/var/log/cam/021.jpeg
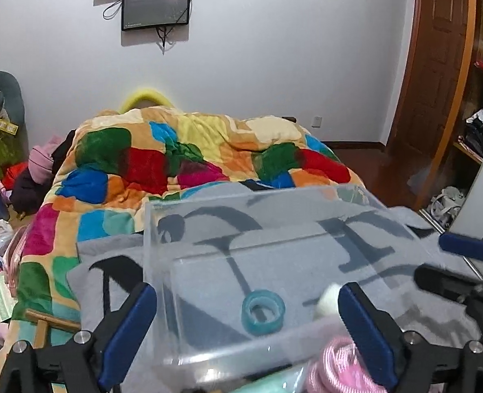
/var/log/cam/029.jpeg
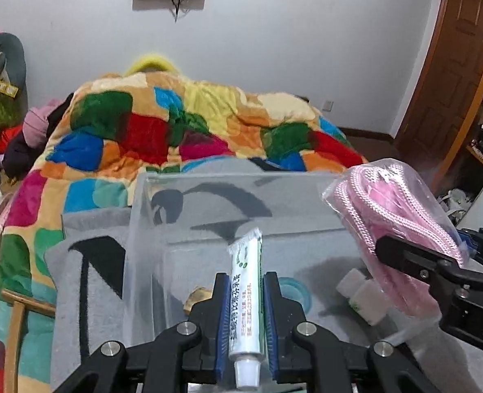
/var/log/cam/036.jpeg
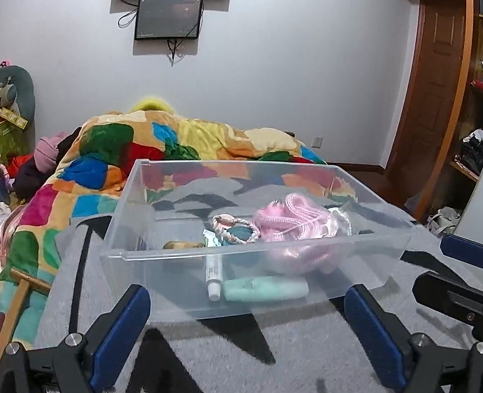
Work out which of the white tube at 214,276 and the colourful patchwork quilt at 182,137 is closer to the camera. the white tube
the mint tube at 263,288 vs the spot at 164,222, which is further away the spot at 164,222
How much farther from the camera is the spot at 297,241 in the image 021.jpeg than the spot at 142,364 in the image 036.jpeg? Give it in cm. 17.4 cm
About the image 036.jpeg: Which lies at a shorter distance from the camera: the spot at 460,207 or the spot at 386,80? the spot at 460,207
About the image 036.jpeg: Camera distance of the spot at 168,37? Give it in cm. roughly 126.2 cm
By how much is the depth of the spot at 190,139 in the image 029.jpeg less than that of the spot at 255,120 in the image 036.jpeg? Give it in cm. 115.5 cm
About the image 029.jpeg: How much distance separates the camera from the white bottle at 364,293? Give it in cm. roughly 17.0 cm
